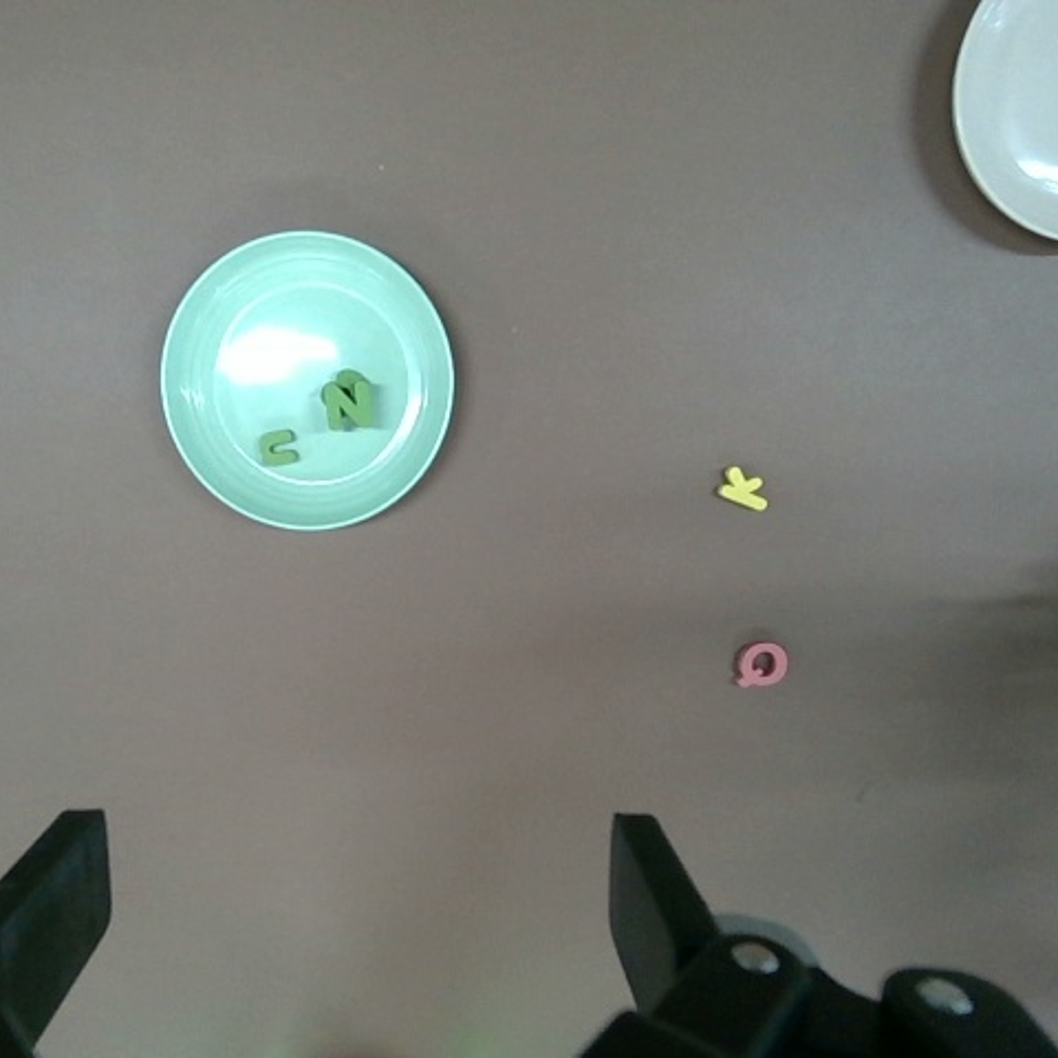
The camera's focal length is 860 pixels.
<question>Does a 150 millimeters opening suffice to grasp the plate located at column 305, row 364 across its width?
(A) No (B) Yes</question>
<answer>(A)</answer>
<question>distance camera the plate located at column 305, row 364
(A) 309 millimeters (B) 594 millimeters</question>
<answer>(B)</answer>
